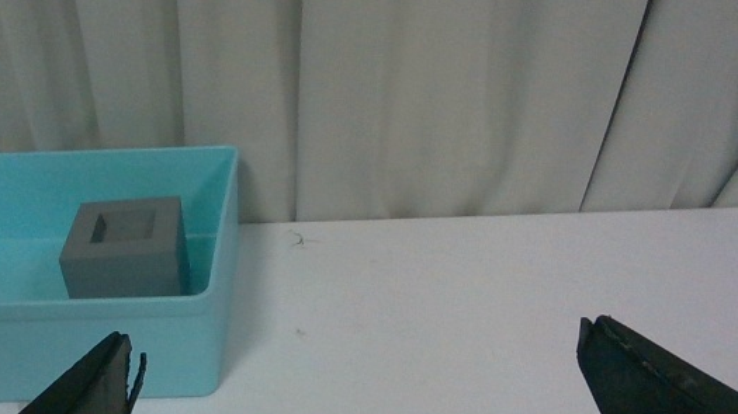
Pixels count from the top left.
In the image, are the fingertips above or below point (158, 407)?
above

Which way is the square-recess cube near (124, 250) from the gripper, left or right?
left

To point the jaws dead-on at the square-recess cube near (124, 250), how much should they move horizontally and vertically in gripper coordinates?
0.14 meters to the left, then 0.17 meters down

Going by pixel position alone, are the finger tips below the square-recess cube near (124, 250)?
yes

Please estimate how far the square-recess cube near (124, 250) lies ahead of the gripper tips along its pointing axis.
0.29 meters

